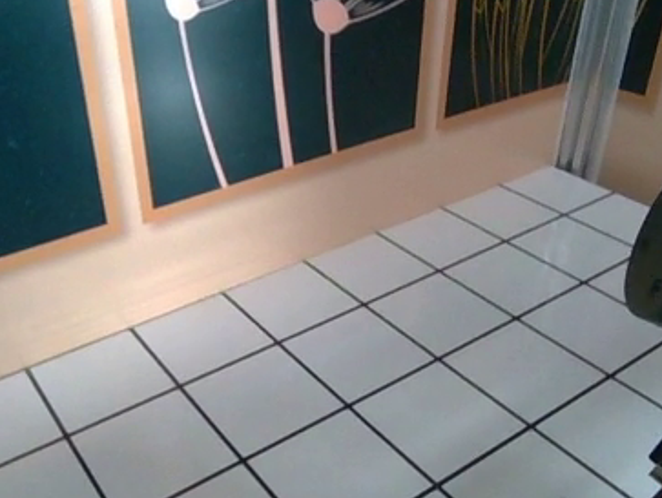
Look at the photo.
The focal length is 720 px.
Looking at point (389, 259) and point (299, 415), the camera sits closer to point (299, 415).
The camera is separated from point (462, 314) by 0.69 meters.
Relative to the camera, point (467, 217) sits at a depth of 0.85 meters.
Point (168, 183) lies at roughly 0.62 meters from the camera.
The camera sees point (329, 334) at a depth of 0.66 meters.
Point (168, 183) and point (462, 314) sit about 0.30 meters from each other.
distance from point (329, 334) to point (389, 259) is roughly 0.14 meters
